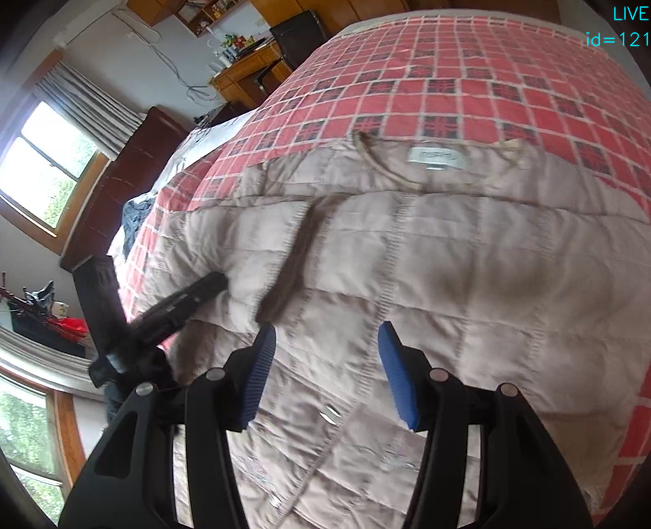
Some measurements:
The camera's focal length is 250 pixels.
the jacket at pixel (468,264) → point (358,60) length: 20.3 inches.
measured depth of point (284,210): 8.8 inches.
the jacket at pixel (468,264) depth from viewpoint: 5.7 inches.
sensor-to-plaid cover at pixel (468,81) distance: 9.6 inches.
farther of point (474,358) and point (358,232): Point (358,232).
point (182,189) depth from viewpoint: 18.8 inches.
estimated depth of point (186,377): 9.0 inches.
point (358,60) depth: 15.9 inches.
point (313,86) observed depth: 16.6 inches.
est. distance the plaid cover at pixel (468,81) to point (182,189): 23.1 inches.
